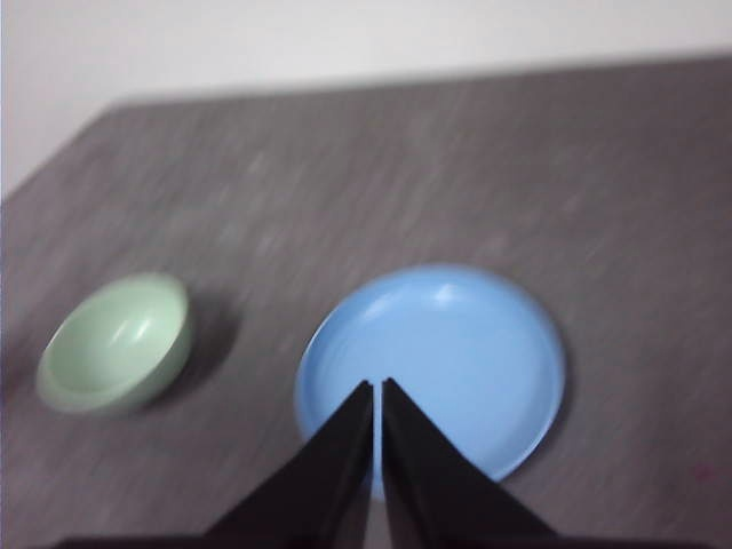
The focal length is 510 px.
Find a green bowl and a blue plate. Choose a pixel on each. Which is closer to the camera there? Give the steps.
Green bowl: at (120, 348), depth ≈ 50.3 cm
Blue plate: at (463, 337), depth ≈ 42.6 cm
Depths: 42.6 < 50.3
Answer: blue plate
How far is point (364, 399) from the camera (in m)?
0.109
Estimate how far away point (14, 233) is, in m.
0.731
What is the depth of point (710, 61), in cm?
59.9
